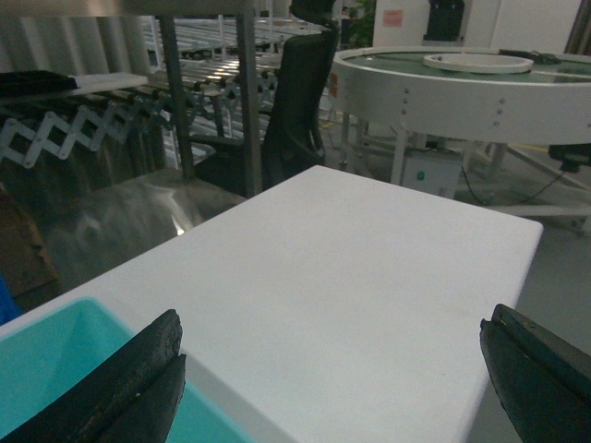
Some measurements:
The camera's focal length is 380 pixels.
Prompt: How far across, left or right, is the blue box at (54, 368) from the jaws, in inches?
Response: Left by 9.0 in.

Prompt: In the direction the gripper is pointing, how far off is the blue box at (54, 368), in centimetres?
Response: 14.7 cm.

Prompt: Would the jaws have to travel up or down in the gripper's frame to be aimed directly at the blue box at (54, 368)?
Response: Down.

